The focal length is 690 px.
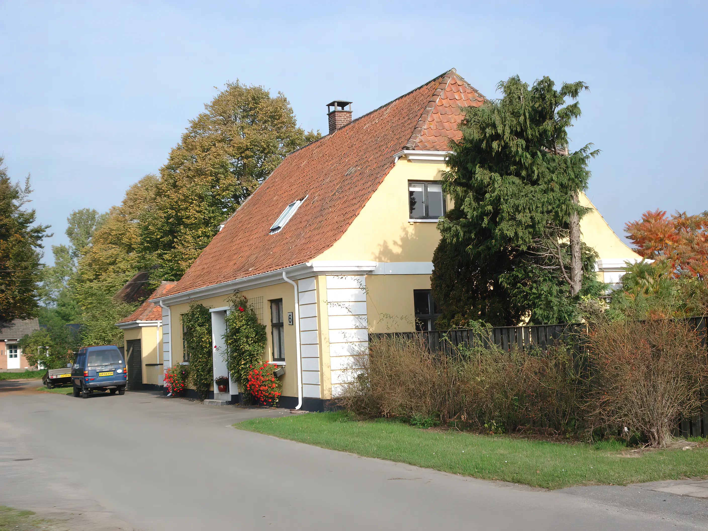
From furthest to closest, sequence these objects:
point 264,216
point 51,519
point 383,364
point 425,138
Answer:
point 264,216, point 425,138, point 383,364, point 51,519

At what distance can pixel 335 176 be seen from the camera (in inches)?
780

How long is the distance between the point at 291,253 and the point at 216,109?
24714 millimetres

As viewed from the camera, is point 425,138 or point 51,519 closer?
point 51,519

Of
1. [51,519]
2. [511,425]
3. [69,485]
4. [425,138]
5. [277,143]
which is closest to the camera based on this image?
[51,519]

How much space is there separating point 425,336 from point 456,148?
3.70m

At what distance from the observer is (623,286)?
39.3 feet

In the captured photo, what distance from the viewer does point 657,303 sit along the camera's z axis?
10492mm

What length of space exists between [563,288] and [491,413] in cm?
276

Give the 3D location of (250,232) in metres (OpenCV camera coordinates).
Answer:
(-3.47, -1.11, 23.00)

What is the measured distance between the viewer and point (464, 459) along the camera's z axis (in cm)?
891

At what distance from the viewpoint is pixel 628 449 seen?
907 cm

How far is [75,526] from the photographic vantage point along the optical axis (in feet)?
21.4

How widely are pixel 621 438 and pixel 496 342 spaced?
273 centimetres

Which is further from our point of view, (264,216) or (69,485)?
(264,216)

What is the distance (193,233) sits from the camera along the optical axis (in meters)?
35.0

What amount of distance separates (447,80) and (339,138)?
5.01m

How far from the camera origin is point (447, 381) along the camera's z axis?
12.1 m

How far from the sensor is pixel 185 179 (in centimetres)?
3722

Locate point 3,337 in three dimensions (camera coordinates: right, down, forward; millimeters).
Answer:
(-36341, 7487, 71125)

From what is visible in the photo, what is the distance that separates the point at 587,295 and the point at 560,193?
6.01 feet

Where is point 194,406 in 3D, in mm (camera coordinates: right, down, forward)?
(-4777, 4235, 20562)

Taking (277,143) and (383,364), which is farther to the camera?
(277,143)
